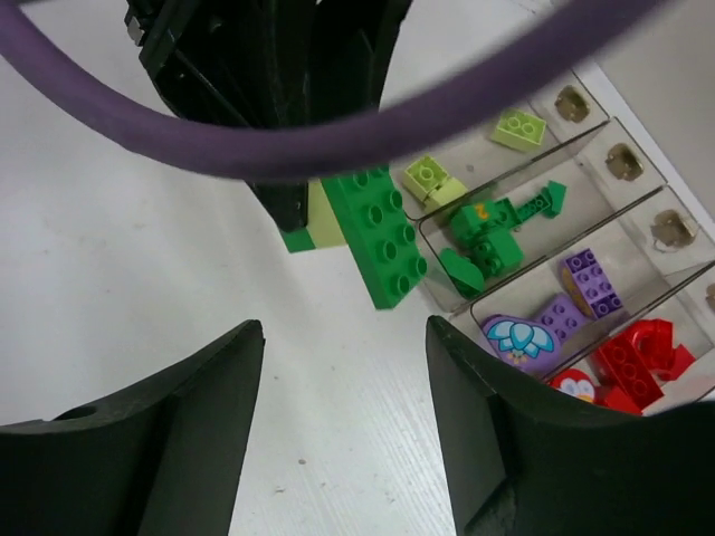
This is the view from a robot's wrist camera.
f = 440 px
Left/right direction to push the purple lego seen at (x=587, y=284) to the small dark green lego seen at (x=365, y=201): left.
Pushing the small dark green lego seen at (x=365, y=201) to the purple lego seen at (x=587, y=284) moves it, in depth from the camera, farther
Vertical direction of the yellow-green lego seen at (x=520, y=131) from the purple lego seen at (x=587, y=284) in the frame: up
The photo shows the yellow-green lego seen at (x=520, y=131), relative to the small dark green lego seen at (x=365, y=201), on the right.
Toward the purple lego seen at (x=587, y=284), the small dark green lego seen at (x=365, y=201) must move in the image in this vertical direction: down.
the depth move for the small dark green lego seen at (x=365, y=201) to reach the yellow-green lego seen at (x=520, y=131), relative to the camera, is farther
